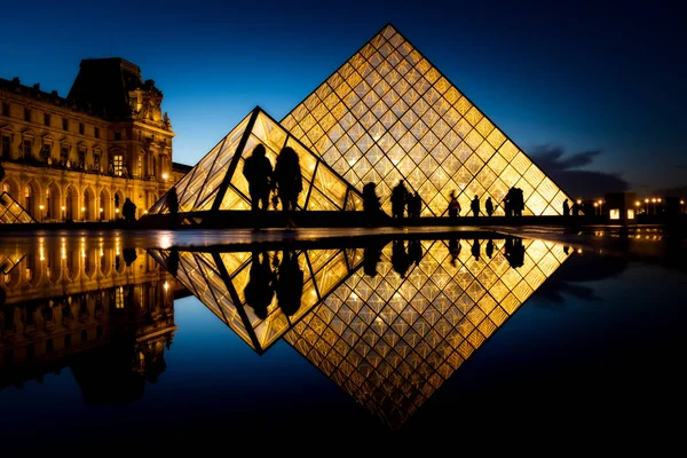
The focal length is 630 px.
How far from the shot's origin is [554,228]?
28.1 m

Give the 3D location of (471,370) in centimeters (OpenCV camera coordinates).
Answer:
(51, 56, 251)

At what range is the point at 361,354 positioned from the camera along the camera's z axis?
9.83 feet

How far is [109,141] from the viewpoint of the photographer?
231 ft

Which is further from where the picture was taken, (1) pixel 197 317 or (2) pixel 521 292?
(2) pixel 521 292

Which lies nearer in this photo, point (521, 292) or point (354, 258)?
point (521, 292)

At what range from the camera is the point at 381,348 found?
10.1 ft

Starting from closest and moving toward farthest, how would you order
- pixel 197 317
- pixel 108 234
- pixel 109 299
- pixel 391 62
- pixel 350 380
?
pixel 350 380
pixel 197 317
pixel 109 299
pixel 108 234
pixel 391 62

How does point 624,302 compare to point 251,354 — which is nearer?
point 251,354

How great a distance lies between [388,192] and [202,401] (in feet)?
116

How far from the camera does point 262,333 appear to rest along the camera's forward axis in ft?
11.3

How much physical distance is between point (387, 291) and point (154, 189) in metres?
71.0

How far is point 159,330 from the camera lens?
11.6ft

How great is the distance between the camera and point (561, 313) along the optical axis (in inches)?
157

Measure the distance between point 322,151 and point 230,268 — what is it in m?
29.7

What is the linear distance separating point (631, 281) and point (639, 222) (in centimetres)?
3688

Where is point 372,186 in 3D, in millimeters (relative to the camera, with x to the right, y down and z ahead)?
(1376, -2024, 29828)

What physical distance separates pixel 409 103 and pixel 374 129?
289cm

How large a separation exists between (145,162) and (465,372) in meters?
72.8

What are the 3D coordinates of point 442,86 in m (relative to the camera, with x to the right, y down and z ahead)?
(6.08, -8.76, 38.88)

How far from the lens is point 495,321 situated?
3.71 m

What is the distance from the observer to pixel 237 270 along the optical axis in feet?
24.5

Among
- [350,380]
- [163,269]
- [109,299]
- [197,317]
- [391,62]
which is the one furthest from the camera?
[391,62]
